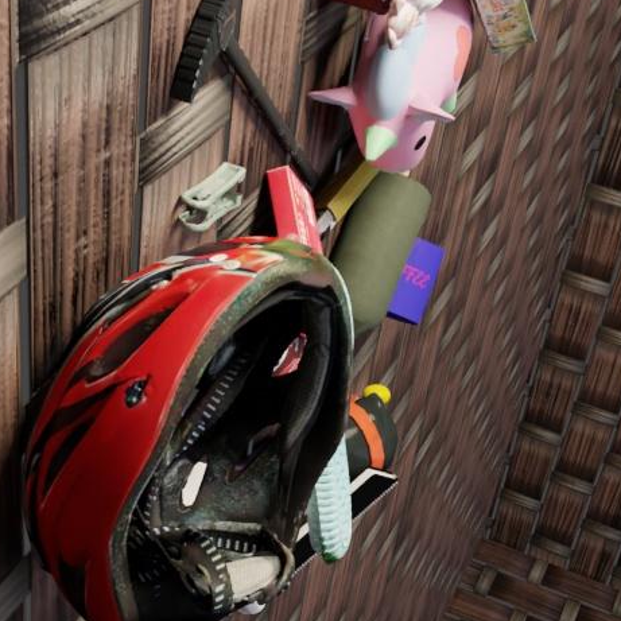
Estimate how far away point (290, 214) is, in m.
0.987
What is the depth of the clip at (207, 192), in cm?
86.3
